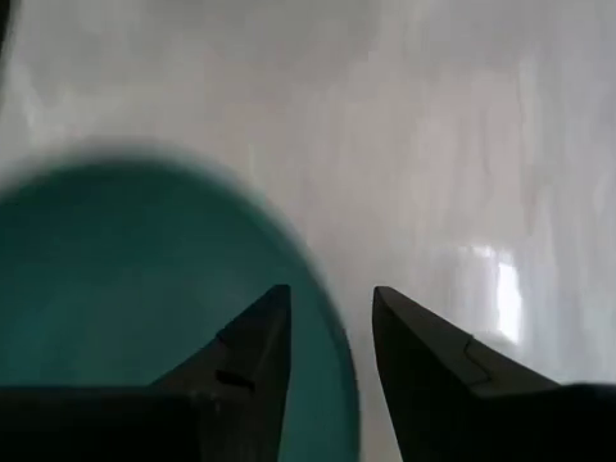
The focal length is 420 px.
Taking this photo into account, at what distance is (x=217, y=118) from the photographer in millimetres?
213

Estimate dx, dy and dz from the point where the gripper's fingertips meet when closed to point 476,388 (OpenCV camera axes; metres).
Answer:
(0.018, 0.003, -0.051)

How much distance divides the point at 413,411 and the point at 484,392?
23 millimetres

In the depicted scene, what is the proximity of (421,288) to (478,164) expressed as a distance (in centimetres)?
6.5

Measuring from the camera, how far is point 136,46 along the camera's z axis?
0.230 metres

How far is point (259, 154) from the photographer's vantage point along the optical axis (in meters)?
0.208

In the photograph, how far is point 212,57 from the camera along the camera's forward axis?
0.727 feet

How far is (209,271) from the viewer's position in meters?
0.167

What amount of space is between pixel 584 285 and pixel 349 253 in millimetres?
99

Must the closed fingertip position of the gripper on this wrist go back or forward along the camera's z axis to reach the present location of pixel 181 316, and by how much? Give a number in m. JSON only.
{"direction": "forward", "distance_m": 0.056}

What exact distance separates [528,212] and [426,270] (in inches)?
2.06

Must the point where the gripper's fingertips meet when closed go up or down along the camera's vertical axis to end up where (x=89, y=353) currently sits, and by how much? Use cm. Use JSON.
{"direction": "down", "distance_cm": 3.0}

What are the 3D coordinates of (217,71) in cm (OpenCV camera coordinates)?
(-4.9, -8.6, 21.9)

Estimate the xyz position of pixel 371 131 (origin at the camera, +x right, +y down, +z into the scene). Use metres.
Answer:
(0.031, -0.049, 0.206)

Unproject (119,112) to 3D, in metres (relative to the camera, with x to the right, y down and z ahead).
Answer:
(-0.103, -0.065, 0.220)

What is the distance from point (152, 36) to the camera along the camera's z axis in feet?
0.757

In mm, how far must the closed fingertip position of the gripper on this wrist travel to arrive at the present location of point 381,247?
88

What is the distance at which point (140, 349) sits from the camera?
16.1 centimetres

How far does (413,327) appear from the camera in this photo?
7.9 centimetres

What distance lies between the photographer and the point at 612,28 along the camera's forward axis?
20.0cm

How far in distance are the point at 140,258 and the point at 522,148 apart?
0.177 meters
